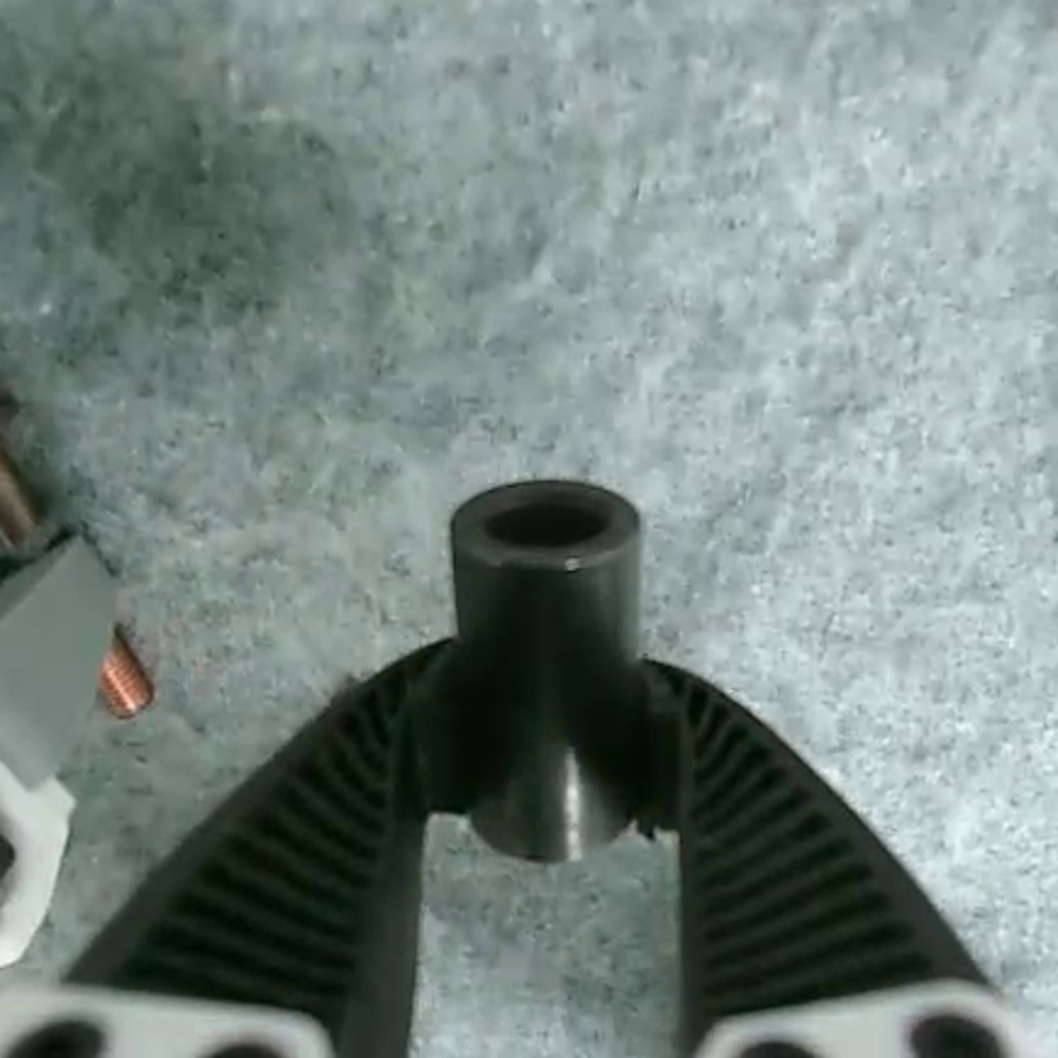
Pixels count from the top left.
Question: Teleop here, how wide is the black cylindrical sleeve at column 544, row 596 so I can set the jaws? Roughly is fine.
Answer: About 0.02 m

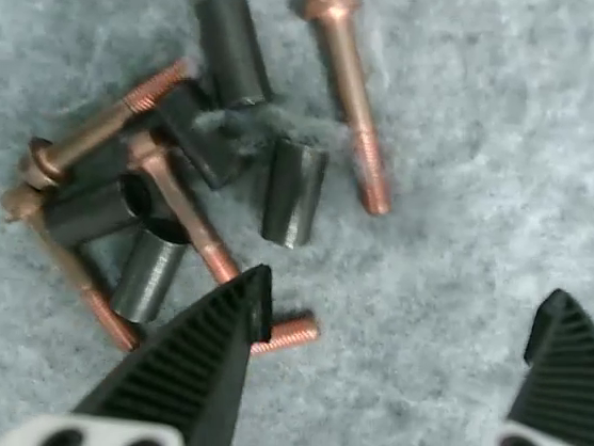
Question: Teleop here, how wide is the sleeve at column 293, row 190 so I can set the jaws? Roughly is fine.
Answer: About 0.02 m

